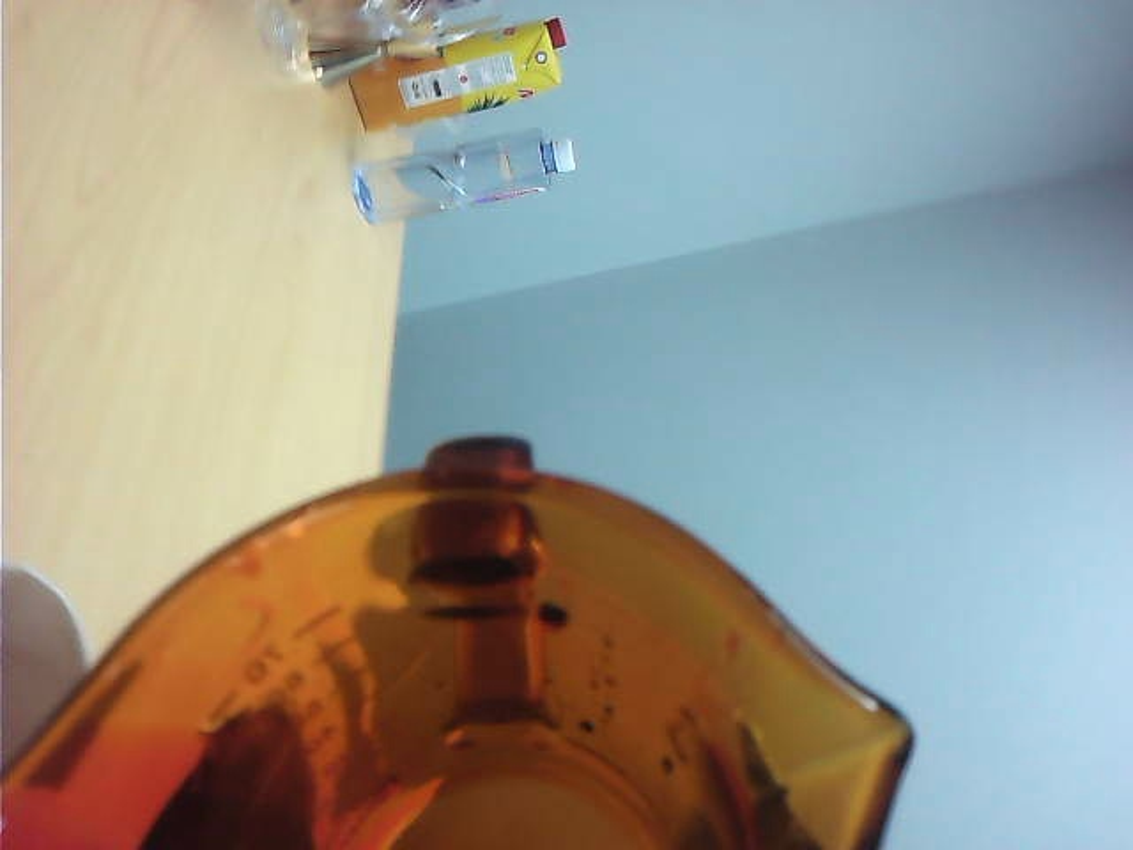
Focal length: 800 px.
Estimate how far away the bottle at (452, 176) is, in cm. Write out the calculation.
Real size ≈ 23.2 cm
Opposite edges: (354, 195), (572, 154)
Size in the image = √((572 − 354)² + (195 − 154)²) = 222 px
Depth = focal length × real size ÷ size in the image = 800 × 23.2 ÷ 222 = 83.6 cm
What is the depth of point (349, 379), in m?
0.74
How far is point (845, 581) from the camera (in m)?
1.79
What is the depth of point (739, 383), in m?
2.21
